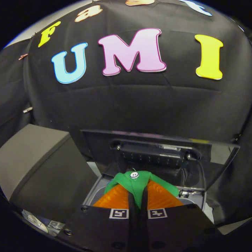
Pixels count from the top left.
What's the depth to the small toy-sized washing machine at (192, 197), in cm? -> approximately 28.1 centimeters
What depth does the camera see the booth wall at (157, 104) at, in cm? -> approximately 60.8 centimeters
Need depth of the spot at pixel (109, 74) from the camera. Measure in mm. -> approximately 584 millimeters
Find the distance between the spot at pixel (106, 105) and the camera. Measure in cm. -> approximately 70.5 centimeters
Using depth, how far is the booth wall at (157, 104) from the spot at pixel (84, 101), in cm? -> approximately 48.7 centimeters
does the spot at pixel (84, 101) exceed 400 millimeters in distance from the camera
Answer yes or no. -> yes
